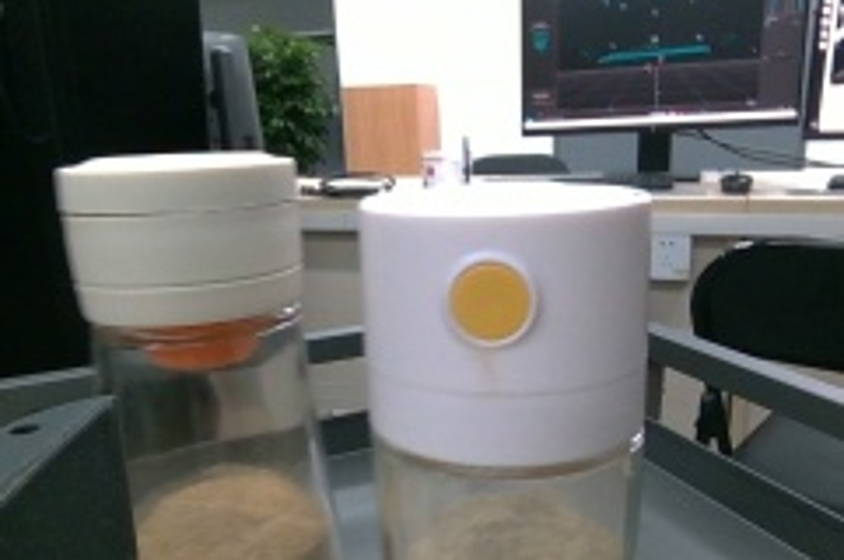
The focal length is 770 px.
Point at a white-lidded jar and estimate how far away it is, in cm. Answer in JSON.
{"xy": [506, 264], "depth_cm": 14.7}
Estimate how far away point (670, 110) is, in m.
1.707
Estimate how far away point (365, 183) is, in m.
1.684
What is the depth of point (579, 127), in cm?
178.8
